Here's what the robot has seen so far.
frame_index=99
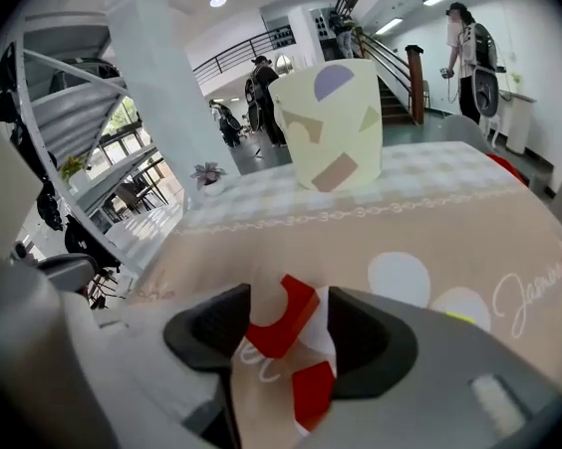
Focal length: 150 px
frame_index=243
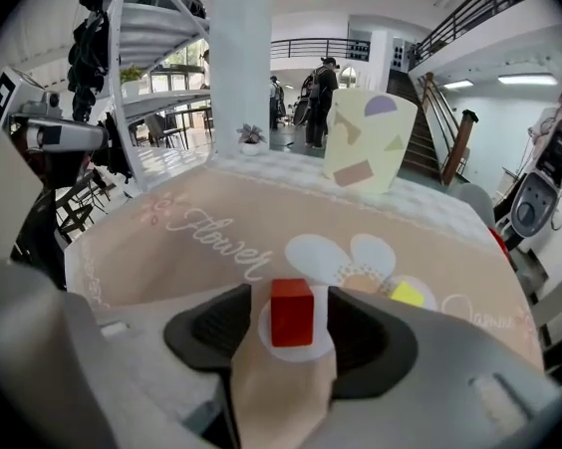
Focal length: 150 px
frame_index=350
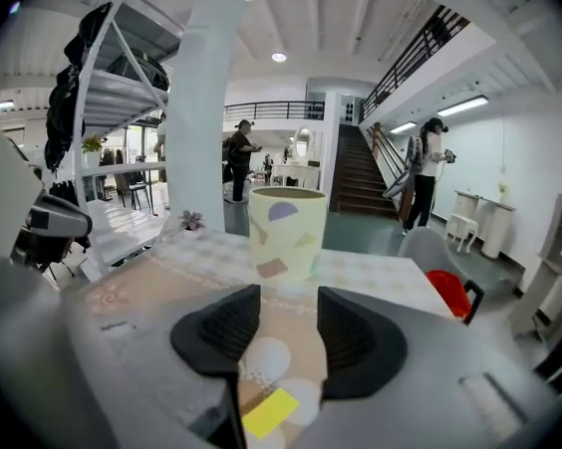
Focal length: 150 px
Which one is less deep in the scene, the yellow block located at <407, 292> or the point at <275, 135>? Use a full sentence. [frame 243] Of the yellow block located at <407, 292> and the point at <275, 135>, the shallower in depth is the yellow block located at <407, 292>.
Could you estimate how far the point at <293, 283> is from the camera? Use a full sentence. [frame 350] The distance between the lens and the point at <293, 283> is 32 centimeters.
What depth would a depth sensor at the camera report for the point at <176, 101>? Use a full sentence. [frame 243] From where the picture was taken, the point at <176, 101> is about 60 centimeters away.
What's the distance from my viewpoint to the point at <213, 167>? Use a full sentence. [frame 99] The camera's distance to the point at <213, 167> comes out to 37 centimeters.
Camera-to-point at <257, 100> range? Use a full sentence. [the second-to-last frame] The point at <257, 100> lies at roughly 62 centimeters from the camera.
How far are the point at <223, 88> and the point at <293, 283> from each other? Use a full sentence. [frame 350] The direct distance between the point at <223, 88> and the point at <293, 283> works out to 104 centimeters.
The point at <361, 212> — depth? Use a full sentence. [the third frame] Measured from the camera, the point at <361, 212> is 258 centimeters away.
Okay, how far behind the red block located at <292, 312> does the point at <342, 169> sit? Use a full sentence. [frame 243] Behind the red block located at <292, 312>, at a greater camera distance, sits the point at <342, 169>, by 17 centimeters.
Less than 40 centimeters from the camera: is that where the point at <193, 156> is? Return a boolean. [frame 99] false
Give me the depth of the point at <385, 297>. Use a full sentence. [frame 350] The point at <385, 297> sits 26 centimeters from the camera.
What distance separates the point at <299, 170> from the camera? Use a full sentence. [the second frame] The estimated depth of the point at <299, 170> from the camera is 35 centimeters.
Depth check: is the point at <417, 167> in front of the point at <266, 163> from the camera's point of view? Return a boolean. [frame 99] true
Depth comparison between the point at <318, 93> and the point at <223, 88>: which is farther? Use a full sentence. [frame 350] Looking at the point at <318, 93> and the point at <223, 88>, the one further back is the point at <318, 93>.
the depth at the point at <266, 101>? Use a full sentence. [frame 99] Looking through the camera, the point at <266, 101> is about 178 centimeters away.
